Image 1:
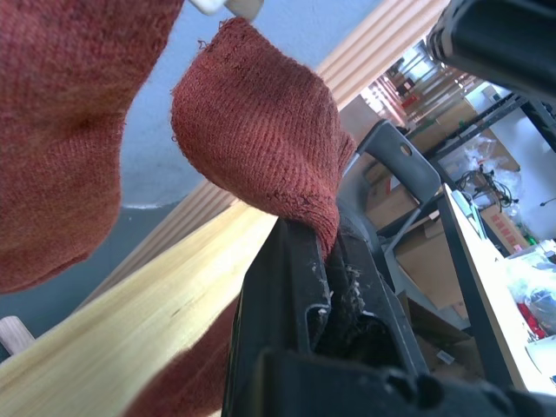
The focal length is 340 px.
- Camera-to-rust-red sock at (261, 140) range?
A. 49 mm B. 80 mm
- B
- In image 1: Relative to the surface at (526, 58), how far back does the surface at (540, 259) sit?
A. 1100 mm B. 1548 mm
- A
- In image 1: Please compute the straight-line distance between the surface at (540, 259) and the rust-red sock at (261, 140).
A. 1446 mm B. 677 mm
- A
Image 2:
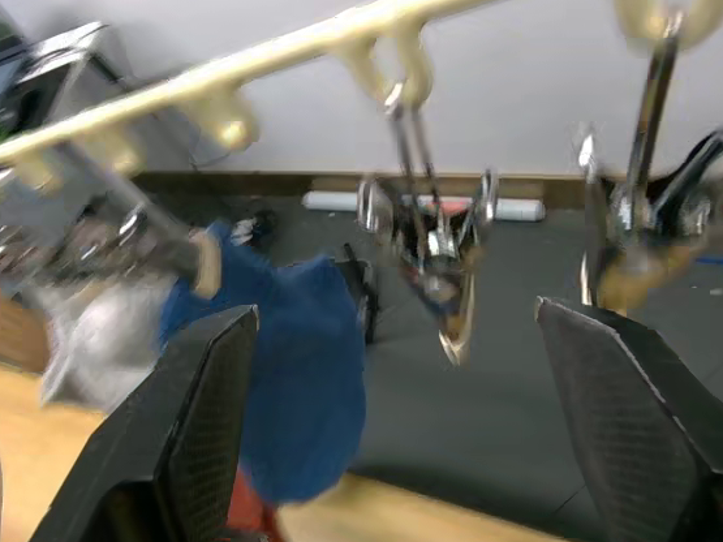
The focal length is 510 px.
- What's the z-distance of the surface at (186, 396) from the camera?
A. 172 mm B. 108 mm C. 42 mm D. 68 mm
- D
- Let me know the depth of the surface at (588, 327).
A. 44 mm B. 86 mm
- B
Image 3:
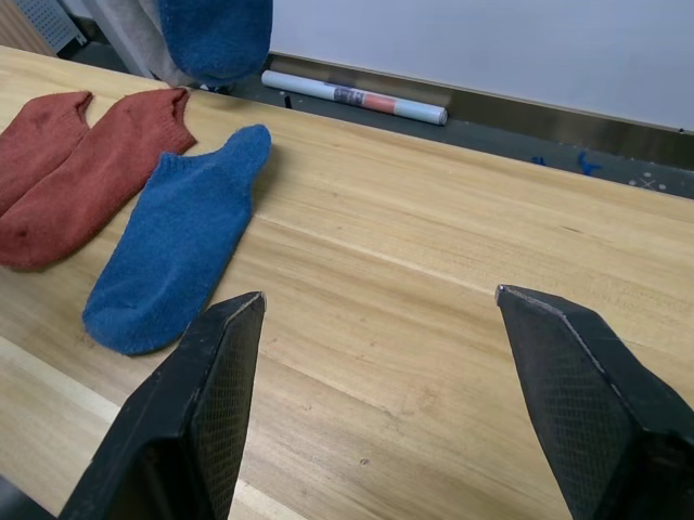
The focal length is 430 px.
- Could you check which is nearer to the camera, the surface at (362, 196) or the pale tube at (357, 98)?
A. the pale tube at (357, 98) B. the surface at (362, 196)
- B
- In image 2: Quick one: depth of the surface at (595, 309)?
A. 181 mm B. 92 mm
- B
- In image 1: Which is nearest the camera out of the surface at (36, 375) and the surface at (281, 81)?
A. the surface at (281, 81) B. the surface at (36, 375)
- A
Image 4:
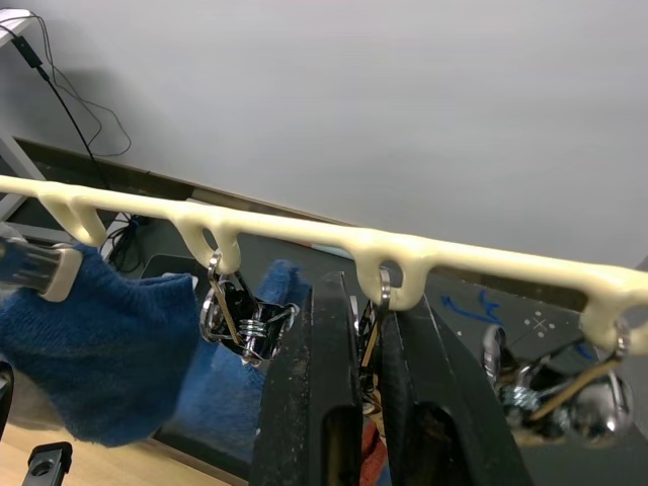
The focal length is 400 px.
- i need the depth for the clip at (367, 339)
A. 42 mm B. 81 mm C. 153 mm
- B
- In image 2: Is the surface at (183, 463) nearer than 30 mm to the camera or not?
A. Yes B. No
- B
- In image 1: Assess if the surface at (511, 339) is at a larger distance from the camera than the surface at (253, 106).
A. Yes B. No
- A
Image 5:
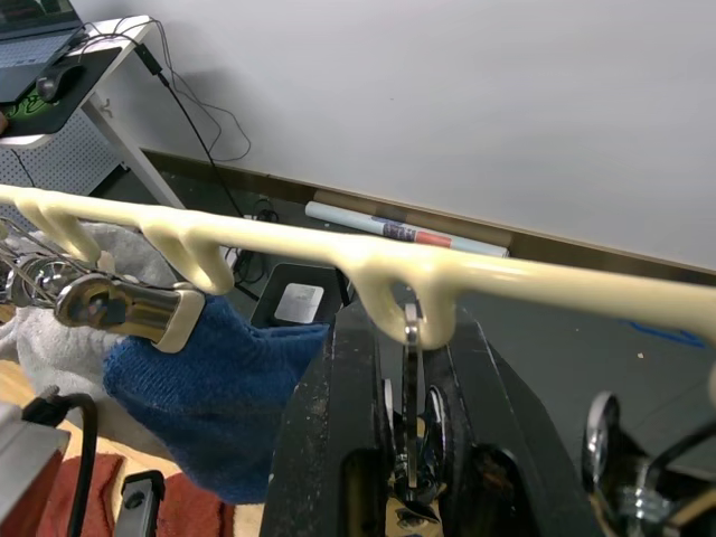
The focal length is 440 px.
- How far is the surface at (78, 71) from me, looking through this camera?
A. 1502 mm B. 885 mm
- B
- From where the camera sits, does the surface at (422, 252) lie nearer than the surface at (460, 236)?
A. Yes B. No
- A
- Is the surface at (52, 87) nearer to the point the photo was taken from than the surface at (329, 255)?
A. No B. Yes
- A
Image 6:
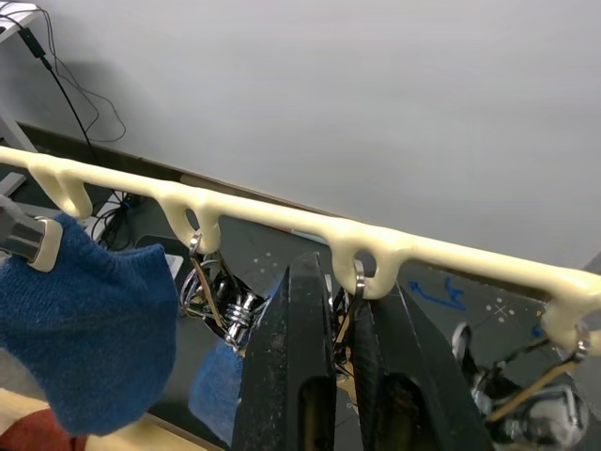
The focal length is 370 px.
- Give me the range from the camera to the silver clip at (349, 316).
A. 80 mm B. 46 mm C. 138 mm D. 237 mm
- A
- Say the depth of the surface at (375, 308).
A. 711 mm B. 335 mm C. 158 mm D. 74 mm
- D
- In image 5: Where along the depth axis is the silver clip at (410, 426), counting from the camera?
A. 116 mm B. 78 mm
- B
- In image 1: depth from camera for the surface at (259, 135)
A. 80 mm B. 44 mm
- A
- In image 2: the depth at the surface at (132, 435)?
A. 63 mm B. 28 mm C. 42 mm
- A
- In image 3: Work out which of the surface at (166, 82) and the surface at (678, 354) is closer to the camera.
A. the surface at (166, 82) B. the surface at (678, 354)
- B
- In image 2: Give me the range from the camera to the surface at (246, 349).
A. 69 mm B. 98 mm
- B
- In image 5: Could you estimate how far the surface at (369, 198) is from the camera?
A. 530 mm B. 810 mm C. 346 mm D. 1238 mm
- D
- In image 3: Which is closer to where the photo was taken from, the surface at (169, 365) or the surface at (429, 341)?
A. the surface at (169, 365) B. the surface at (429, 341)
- A
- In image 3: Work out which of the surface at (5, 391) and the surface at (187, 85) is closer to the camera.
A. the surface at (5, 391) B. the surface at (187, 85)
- A
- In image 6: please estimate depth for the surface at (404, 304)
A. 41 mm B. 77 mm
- B
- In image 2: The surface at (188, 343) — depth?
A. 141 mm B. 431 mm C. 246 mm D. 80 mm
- D
